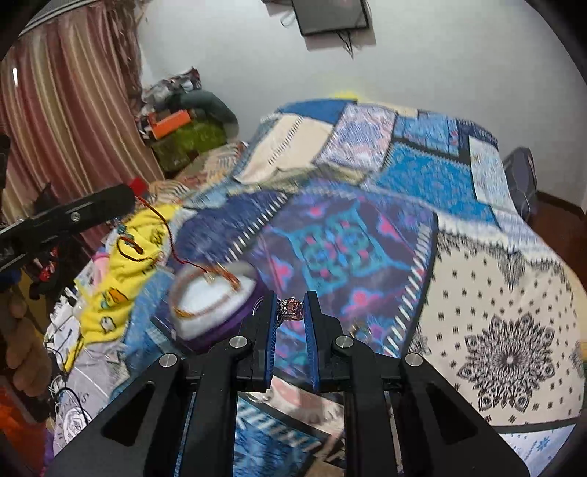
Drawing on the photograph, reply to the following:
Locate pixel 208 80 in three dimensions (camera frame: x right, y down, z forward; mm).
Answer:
(-608, -1280, 1375)

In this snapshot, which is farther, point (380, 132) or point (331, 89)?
point (331, 89)

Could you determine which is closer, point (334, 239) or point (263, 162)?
point (334, 239)

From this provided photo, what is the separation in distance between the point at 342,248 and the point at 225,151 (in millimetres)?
1003

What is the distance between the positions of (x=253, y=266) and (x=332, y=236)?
9.5 centimetres

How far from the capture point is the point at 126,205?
0.352 ft

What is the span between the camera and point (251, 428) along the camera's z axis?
0.135 meters

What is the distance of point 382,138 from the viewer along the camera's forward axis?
523 millimetres

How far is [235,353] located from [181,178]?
1187 millimetres

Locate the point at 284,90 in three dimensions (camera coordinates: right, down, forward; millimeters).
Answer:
(-10, -1022, 1278)

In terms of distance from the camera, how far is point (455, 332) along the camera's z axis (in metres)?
0.160

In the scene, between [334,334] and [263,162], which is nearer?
[334,334]

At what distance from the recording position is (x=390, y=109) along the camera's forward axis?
0.572 meters

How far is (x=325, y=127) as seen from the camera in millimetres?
598

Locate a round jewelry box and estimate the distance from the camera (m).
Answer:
(217,305), 0.199 m

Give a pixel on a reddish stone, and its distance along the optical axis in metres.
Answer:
(292, 309), 0.129 metres

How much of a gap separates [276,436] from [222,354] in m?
0.127

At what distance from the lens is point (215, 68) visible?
1282mm

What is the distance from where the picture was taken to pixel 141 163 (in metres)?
1.499

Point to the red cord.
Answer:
(166, 225)

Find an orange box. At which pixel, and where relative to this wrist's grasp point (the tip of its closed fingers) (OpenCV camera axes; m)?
(171,123), offset (-0.790, -0.857, 1.126)
